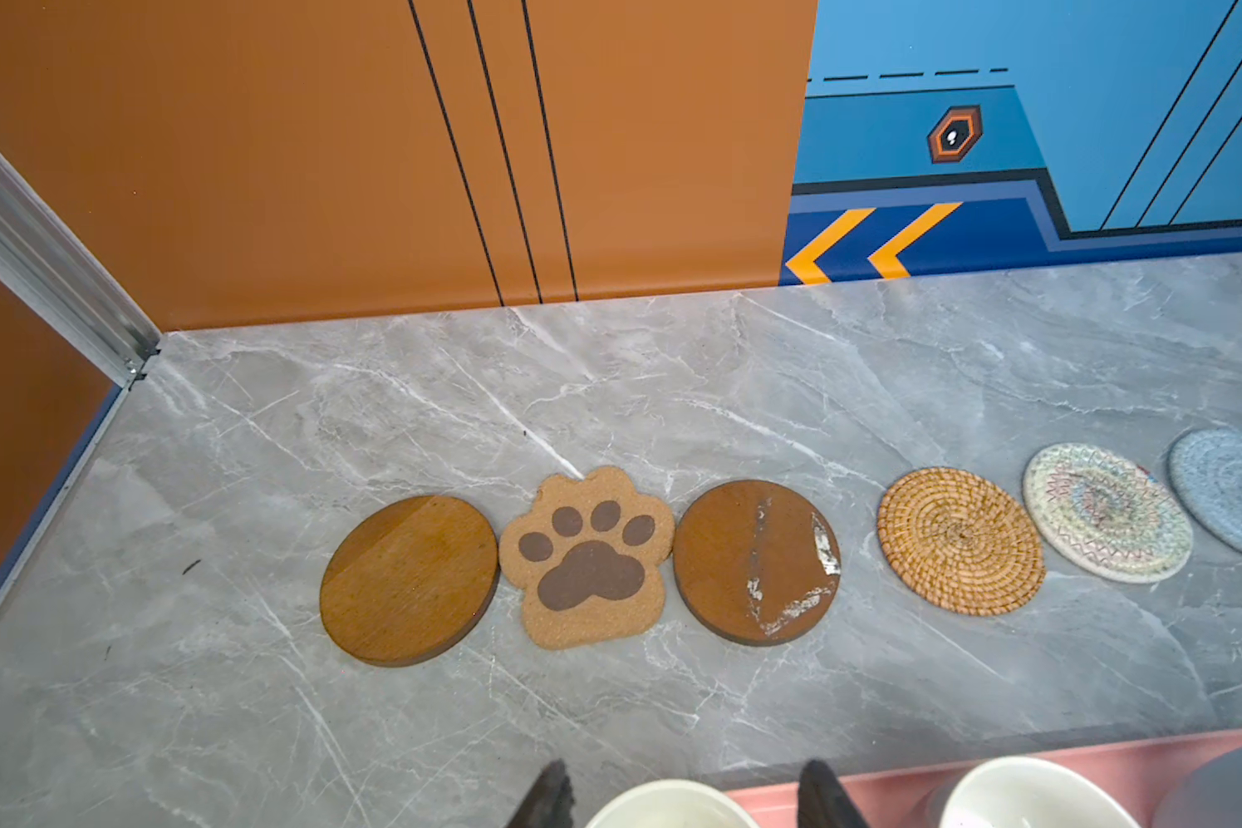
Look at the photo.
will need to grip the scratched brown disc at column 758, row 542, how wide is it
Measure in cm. 10.7 cm, roughly.
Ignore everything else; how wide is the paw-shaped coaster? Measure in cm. Looks like 11.2 cm.
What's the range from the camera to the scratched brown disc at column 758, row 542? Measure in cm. It's about 36.9 cm away.
